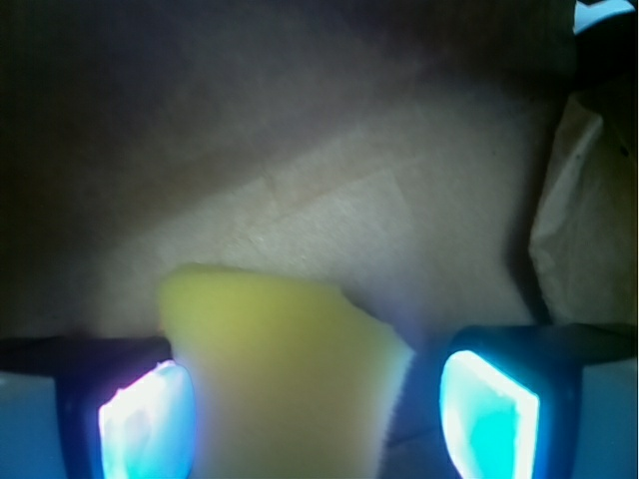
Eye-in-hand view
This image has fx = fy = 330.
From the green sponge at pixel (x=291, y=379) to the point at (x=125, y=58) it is 7.6 cm.
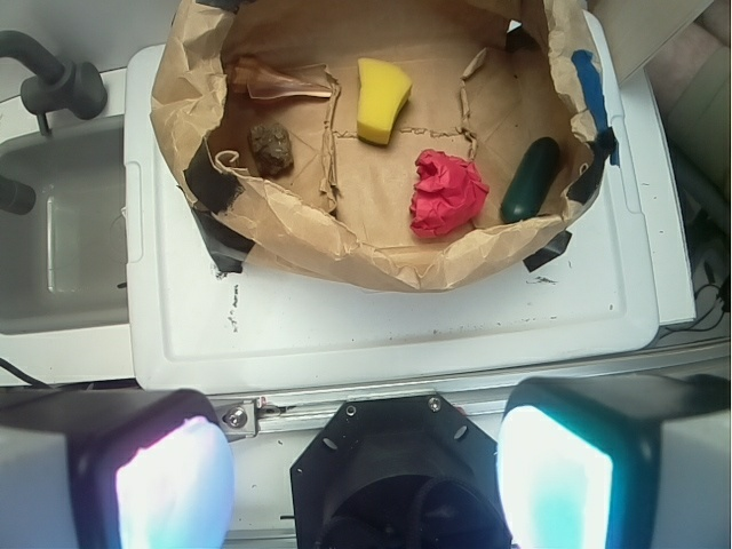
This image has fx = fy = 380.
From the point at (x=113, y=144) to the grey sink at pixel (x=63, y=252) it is 12.4 cm.
